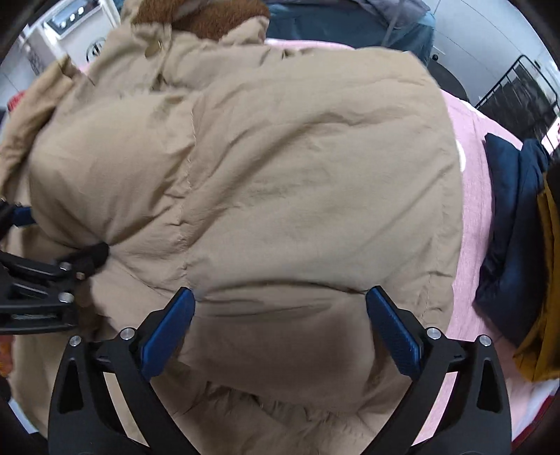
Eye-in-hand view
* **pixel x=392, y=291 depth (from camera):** 10 cm
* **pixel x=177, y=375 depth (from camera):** 10 cm
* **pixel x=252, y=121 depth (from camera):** 9 cm
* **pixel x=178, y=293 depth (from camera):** 9 cm
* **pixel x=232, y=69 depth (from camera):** 14 cm
